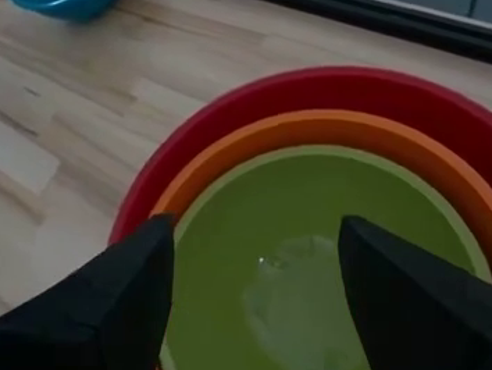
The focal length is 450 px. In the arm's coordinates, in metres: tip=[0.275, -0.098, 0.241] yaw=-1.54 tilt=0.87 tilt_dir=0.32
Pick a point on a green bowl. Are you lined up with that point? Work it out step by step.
Green bowl: pixel (261, 341)
Where the gripper would land if lowered straight down: (337, 320)
Offset right in the image ≈ -0.048 m
Offset up in the image ≈ -0.013 m
Image right, in the arm's axes = (cos(yaw), sin(yaw)) = (cos(-1.54), sin(-1.54)) = (0.031, -1.000)
Image up, in the arm's axes = (-sin(yaw), cos(yaw)) = (1.000, 0.031)
Move = offset right * image right + offset up * image up = -0.048 * (0.031, -1.000) + (-0.013) * (1.000, 0.031) = (-0.014, 0.048) m
Target = tip + move = (0.275, -0.098) + (-0.014, 0.048) = (0.261, -0.050) m
Length of the move = sqrt((-0.014)^2 + 0.048^2) = 0.050 m
Lined up (within 0.02 m)? 0.050 >= 0.02, so no
